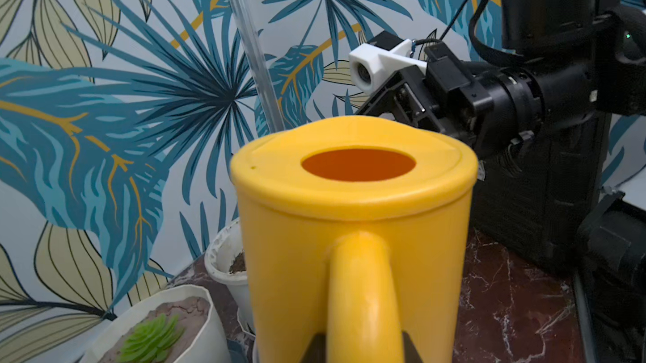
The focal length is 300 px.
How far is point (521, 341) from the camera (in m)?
0.385
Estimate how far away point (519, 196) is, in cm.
46.0
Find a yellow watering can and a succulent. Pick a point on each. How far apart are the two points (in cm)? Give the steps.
Yellow watering can: pixel (355, 194), depth ≈ 8.1 cm
Succulent: pixel (146, 348), depth ≈ 32.8 cm
Difference across the image ≈ 28.9 cm
Depth difference = 32.8 − 8.1 = 24.7 cm
Straight-line distance = √(difference across the image² + depth difference²) = √(28.9² + 24.7²) = 38.0 cm
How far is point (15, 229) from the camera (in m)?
0.456
